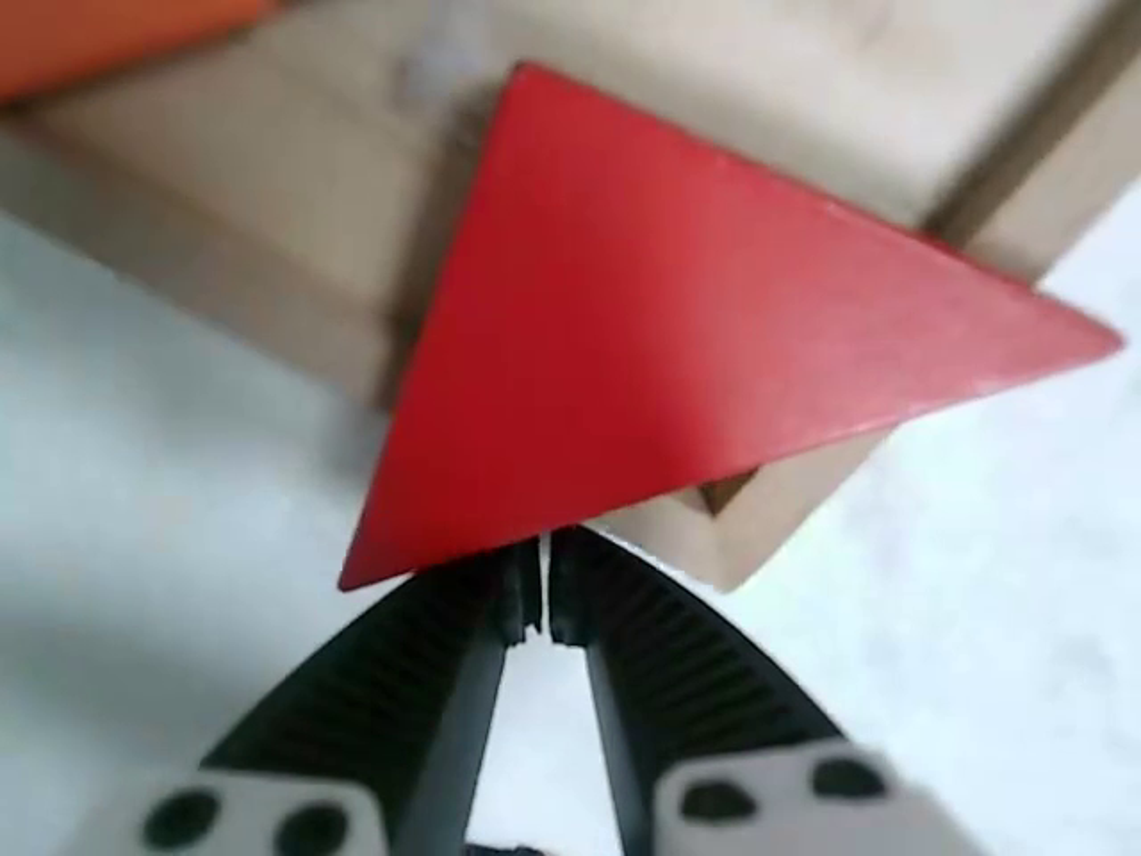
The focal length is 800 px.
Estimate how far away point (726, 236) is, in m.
0.087
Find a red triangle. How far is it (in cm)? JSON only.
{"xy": [664, 320], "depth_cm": 9.1}
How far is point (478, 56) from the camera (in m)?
0.090
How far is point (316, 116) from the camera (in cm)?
9.5
